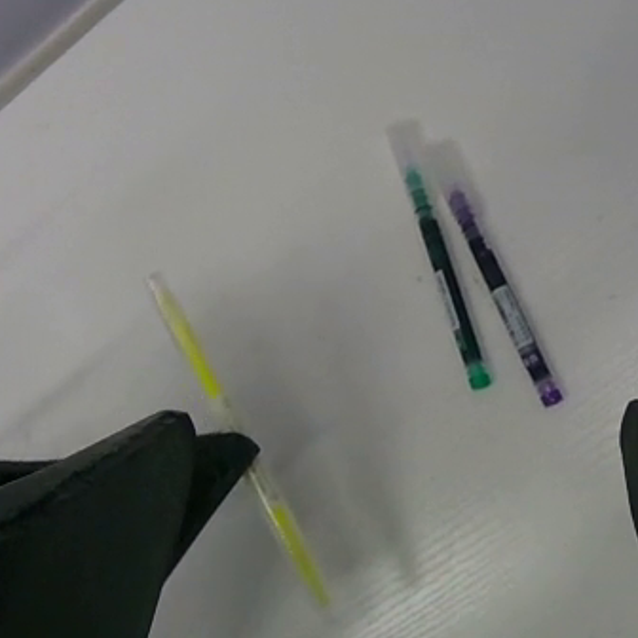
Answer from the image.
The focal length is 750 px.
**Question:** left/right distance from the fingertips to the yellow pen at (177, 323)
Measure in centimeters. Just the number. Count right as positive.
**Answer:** -12.8

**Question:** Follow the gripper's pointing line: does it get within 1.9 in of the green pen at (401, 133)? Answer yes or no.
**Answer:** no

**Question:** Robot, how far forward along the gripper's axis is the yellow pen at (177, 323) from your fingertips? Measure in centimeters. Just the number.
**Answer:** 17.5

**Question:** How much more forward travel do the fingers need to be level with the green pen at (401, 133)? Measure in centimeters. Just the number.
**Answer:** 24.1

